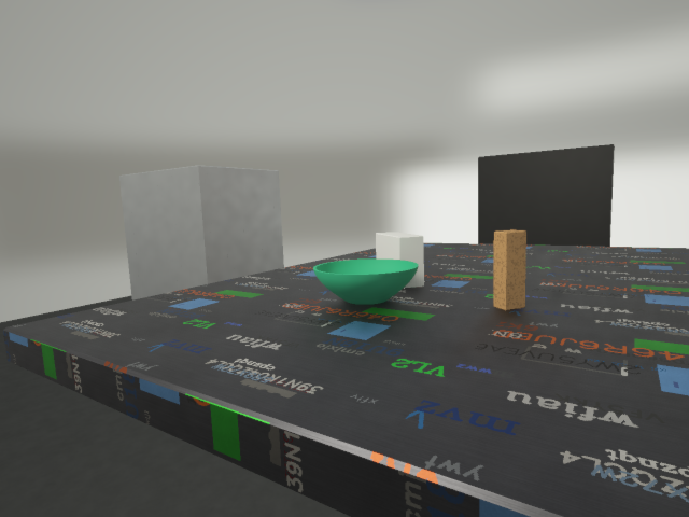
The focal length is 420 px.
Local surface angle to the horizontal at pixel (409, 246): 90°
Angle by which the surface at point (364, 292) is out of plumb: 45°
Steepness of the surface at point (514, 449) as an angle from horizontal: 0°
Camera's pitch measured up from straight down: 83°
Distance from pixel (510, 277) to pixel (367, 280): 11.3 centimetres
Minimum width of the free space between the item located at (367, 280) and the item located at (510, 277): 6.3 centimetres
